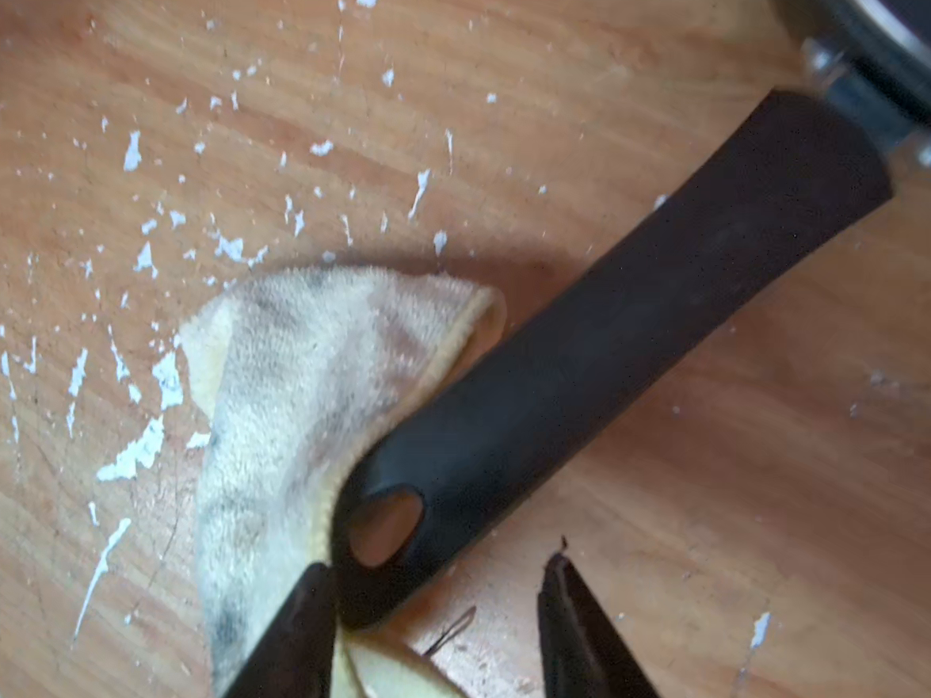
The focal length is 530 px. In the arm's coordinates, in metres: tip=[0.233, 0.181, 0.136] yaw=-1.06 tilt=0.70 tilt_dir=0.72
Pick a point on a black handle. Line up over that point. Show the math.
Black handle: at (792, 181)
Where the gripper would land: (459, 562)
Offset right in the picture: about 0.077 m
Offset up in the picture: about 0.077 m
Picture right, in the arm's axes = (cos(yaw), sin(yaw)) = (cos(-1.06), sin(-1.06)) = (0.489, -0.872)
Picture up, in the arm's axes = (-sin(yaw), cos(yaw)) = (0.872, 0.489)
Move = offset right * picture right + offset up * picture up = 0.077 * (0.489, -0.872) + 0.077 * (0.872, 0.489) = (0.105, -0.029) m
New position = tip + move = (0.233, 0.181) + (0.105, -0.029) = (0.338, 0.152) m
Length of the move = sqrt(0.105^2 + (-0.029)^2) = 0.109 m
Lined up already (within 0.02 m)? 0.109 >= 0.02, so no
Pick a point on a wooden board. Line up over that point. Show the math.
Wooden board: at (919, 468)
Where the gripper would land: (459, 562)
Offset right in the picture: about 0.150 m
Offset up in the picture: about 0.011 m
Picture right, in the arm's axes = (cos(yaw), sin(yaw)) = (cos(-1.06), sin(-1.06)) = (0.489, -0.872)
Picture up, in the arm's axes = (-sin(yaw), cos(yaw)) = (0.872, 0.489)
Move = offset right * picture right + offset up * picture up = 0.150 * (0.489, -0.872) + 0.011 * (0.872, 0.489) = (0.083, -0.125) m
New position = tip + move = (0.233, 0.181) + (0.083, -0.125) = (0.316, 0.056) m
Length of the move = sqrt(0.083^2 + (-0.125)^2) = 0.150 m
Lined up already (within 0.02 m)? 0.150 >= 0.02, so no
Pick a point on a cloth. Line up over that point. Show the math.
Cloth: at (317, 352)
Where the gripper would land: (459, 562)
Offset right in the picture: about -0.062 m
Offset up in the picture: about 0.049 m
Picture right, in the arm's axes = (cos(yaw), sin(yaw)) = (cos(-1.06), sin(-1.06)) = (0.489, -0.872)
Picture up, in the arm's axes = (-sin(yaw), cos(yaw)) = (0.872, 0.489)
Move = offset right * picture right + offset up * picture up = -0.062 * (0.489, -0.872) + 0.049 * (0.872, 0.489) = (0.012, 0.078) m
New position = tip + move = (0.233, 0.181) + (0.012, 0.078) = (0.245, 0.259) m
Length of the move = sqrt(0.012^2 + 0.078^2) = 0.079 m
Lined up already (within 0.02 m)? 0.079 >= 0.02, so no
